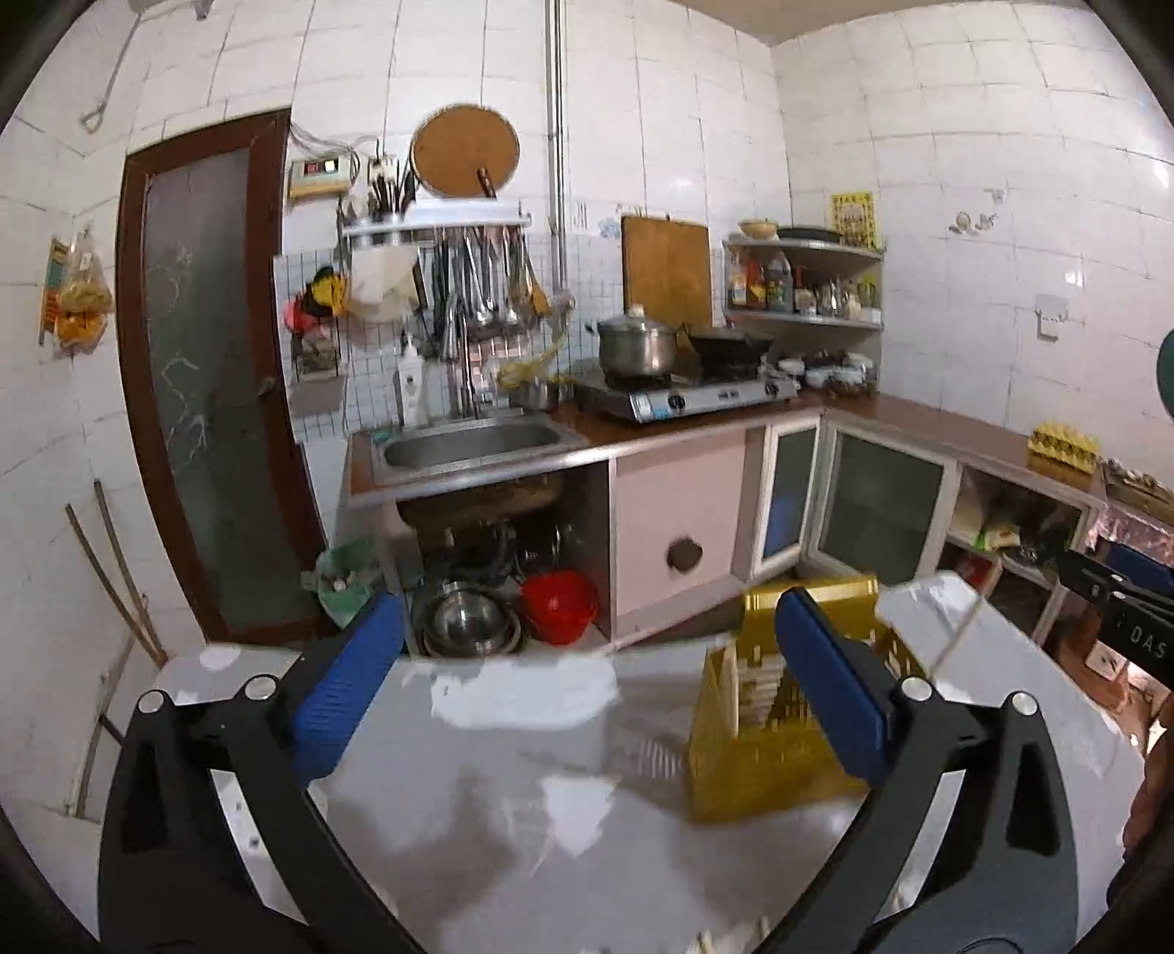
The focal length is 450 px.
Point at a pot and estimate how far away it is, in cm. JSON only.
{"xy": [637, 346], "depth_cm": 127.1}
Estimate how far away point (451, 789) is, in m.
0.281
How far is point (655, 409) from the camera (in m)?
1.200
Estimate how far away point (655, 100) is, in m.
1.419
